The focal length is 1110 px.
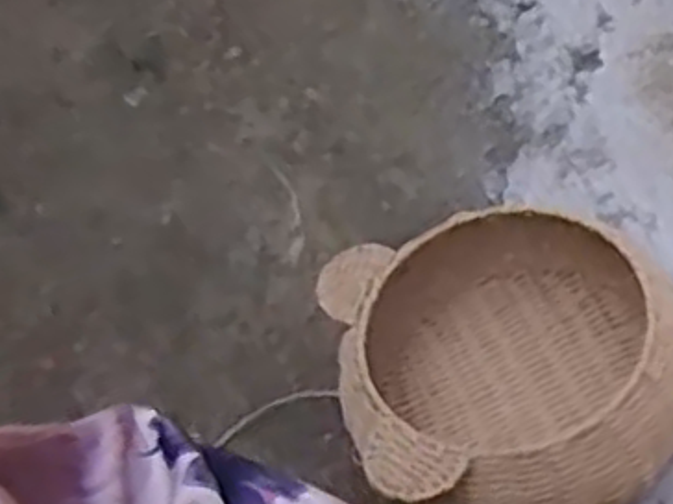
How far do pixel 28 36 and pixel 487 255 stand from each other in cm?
66.4

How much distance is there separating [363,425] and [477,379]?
0.560ft

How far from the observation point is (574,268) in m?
1.07

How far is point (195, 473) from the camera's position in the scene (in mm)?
345

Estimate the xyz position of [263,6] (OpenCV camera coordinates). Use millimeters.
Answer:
(-96, -326, 1495)

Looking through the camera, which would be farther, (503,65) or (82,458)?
(503,65)

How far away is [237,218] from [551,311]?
1.202 feet

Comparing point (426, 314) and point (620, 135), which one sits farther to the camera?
point (620, 135)

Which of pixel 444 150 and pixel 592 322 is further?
pixel 444 150

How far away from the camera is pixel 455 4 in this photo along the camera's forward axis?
55.12 inches

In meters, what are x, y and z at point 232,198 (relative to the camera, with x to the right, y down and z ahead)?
(-0.117, -0.060, 1.267)

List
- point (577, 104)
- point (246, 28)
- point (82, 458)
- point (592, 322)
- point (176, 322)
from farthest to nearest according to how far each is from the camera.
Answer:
1. point (246, 28)
2. point (577, 104)
3. point (176, 322)
4. point (592, 322)
5. point (82, 458)

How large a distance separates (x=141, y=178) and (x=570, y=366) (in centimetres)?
55.7

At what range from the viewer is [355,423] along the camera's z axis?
917mm

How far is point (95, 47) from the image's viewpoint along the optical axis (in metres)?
1.44

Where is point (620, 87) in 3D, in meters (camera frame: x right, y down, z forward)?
(0.332, -0.193, 1.286)

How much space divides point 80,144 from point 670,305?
0.77 meters

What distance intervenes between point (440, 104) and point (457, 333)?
34.8 centimetres

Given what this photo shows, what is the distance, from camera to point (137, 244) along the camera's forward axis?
1.25 m

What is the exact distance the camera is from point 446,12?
1.40 metres

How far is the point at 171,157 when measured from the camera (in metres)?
1.30

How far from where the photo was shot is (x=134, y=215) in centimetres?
126.2

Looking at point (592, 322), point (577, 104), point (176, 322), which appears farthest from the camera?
point (577, 104)
